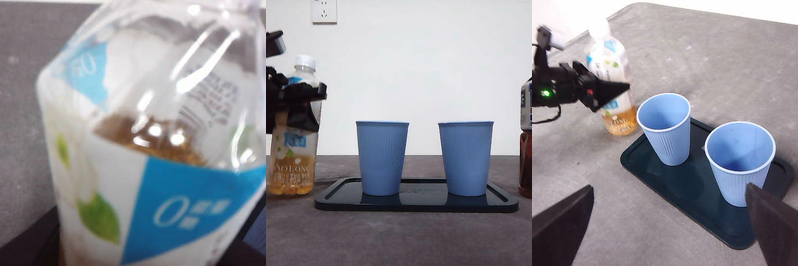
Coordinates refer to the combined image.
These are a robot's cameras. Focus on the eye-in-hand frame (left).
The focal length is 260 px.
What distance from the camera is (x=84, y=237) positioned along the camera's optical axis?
0.347 ft

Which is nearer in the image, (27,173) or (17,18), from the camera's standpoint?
(27,173)

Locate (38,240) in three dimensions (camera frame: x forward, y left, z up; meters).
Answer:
(0.078, 0.029, -0.033)

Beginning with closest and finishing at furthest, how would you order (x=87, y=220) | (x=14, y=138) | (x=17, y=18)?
1. (x=87, y=220)
2. (x=14, y=138)
3. (x=17, y=18)

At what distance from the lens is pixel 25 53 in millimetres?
396

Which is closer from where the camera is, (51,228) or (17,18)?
(51,228)

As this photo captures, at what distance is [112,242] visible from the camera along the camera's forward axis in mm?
101

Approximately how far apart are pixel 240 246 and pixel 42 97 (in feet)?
1.014

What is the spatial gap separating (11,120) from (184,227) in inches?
10.33

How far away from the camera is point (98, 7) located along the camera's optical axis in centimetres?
51.5

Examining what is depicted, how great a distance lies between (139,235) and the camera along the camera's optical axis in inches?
4.56

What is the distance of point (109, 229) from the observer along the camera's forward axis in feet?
0.454

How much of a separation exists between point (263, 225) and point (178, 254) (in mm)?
114

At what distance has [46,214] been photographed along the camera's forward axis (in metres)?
0.095

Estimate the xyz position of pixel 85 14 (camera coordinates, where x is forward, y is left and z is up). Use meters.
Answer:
(0.512, 0.094, 0.234)

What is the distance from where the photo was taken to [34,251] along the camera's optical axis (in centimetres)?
7.3

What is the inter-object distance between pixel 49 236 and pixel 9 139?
222 mm
